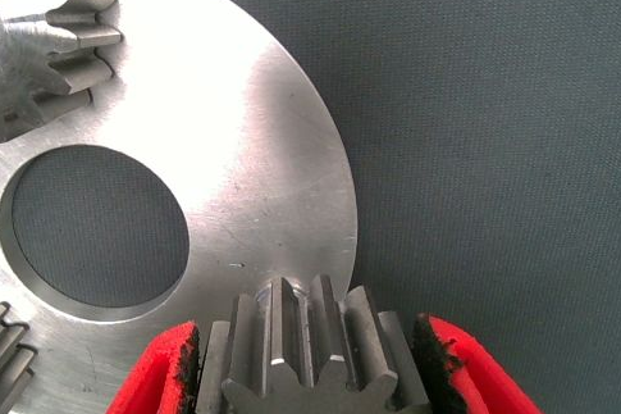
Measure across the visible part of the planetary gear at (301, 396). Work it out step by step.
Actual size ≈ 3.5 cm
Endpoints: (199, 396), (425, 396)
Apparent size = 425 − 199 = 226 px
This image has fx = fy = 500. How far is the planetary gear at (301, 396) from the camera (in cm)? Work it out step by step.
Depth = focal length × actual size / apparent size = 500 × 3.5 / 226 = 7.7 cm
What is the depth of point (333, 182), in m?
0.121
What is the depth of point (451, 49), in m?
0.115
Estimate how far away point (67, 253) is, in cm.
13.6
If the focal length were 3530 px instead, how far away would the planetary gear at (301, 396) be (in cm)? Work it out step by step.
Depth = focal length × actual size / apparent size = 3530 × 3.5 / 226 = 54.7 cm
